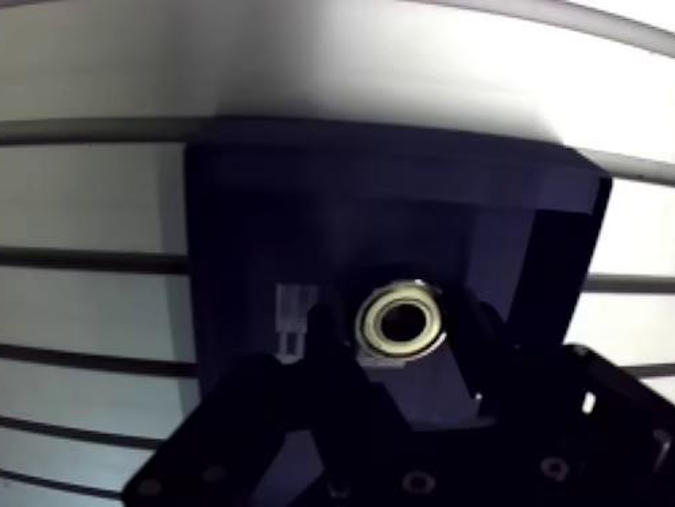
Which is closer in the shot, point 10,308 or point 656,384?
point 10,308

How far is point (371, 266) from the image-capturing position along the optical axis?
0.18 metres

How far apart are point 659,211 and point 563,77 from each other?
7.3 cm

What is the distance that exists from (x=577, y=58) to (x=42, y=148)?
186mm

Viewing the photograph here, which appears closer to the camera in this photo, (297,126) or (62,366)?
(297,126)

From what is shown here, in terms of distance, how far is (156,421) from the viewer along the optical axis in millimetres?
217

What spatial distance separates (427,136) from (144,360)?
0.480 feet

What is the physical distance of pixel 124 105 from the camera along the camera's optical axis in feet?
0.50

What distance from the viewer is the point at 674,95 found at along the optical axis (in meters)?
0.16

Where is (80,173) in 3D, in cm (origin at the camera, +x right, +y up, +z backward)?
(-8.9, 2.8, -16.2)

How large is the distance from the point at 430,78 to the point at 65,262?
0.15 meters

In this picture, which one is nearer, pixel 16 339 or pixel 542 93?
pixel 542 93

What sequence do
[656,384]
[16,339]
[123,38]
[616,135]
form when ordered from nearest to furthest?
[123,38]
[616,135]
[16,339]
[656,384]

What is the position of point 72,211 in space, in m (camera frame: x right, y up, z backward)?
(-0.095, 0.016, -0.168)

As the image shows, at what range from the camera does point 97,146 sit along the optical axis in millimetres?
158

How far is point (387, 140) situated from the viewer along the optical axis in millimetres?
147

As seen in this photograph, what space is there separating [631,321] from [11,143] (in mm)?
265

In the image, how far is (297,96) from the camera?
15.6cm

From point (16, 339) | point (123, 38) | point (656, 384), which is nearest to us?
point (123, 38)

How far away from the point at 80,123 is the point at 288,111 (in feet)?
0.24

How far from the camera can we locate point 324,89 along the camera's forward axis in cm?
15.5

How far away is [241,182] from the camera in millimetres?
135

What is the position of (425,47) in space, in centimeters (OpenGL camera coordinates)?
(2.8, 6.4, -15.1)
